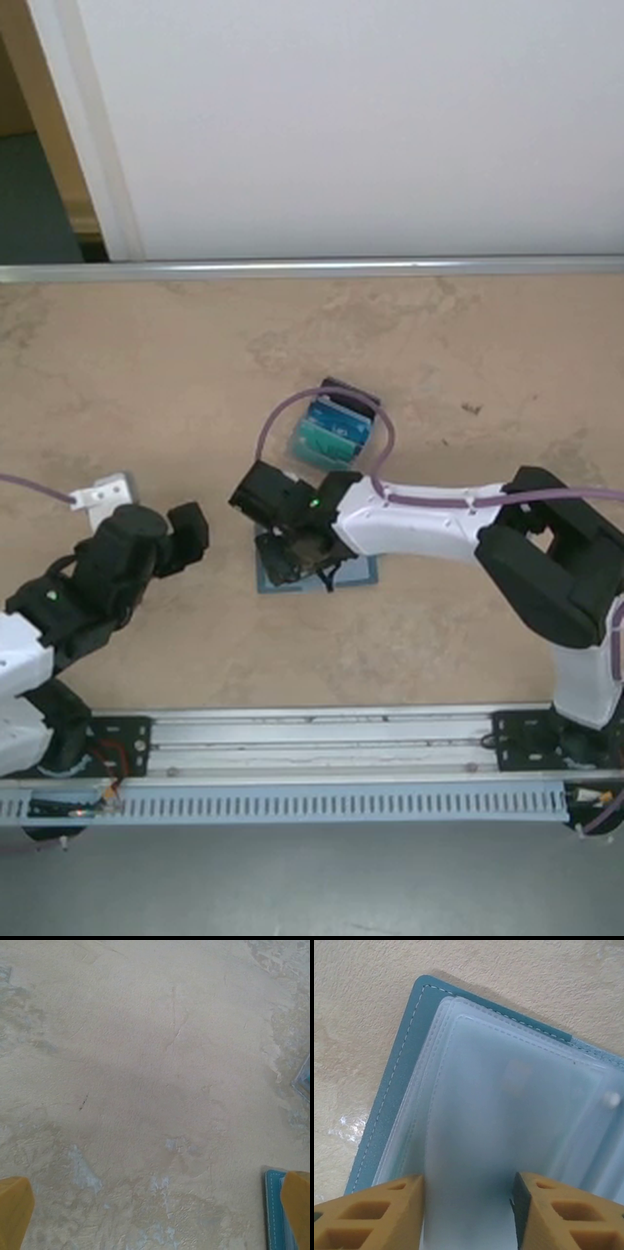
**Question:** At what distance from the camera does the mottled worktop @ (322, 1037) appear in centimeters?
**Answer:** 10.2cm

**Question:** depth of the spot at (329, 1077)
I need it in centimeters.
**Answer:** 10.4cm

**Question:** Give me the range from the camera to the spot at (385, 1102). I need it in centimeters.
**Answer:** 10.2cm

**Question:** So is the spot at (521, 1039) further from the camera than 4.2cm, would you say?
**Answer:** yes

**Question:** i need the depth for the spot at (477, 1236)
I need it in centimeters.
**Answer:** 9.9cm

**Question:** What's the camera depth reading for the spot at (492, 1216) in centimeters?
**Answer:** 9.8cm

